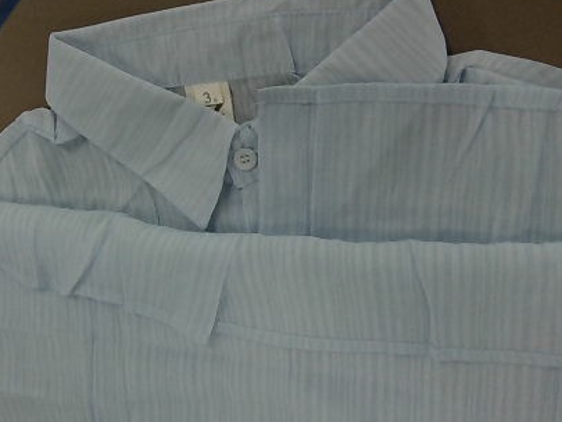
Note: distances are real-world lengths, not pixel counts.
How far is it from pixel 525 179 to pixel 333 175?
8.5cm

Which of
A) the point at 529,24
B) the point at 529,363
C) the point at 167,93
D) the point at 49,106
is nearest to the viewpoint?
the point at 529,24

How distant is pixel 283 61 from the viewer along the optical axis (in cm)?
31.3

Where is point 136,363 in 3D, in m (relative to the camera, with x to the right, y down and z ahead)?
(-0.086, 0.090, 0.379)

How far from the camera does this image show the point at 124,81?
0.34m

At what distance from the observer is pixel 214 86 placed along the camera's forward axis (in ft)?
1.07

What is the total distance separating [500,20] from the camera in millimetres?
291

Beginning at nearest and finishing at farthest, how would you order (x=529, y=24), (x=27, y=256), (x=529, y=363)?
(x=529, y=24)
(x=529, y=363)
(x=27, y=256)

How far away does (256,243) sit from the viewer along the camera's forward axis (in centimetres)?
33.2

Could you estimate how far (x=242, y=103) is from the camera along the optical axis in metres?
0.32

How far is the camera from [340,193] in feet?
1.03

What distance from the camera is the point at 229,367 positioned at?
0.36m

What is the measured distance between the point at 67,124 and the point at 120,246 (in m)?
0.08

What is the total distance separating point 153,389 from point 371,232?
166 millimetres

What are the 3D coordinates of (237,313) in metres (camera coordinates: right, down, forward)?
(-0.023, 0.055, 0.347)

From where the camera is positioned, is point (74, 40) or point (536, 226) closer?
point (536, 226)

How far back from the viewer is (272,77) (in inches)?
12.44

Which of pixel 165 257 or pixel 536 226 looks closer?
pixel 536 226

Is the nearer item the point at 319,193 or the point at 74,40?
the point at 319,193

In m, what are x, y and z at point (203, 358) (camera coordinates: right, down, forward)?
(-0.044, 0.083, 0.364)

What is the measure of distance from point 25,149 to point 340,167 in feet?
0.62

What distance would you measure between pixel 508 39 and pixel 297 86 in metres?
0.10

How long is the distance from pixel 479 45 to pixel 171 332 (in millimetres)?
220
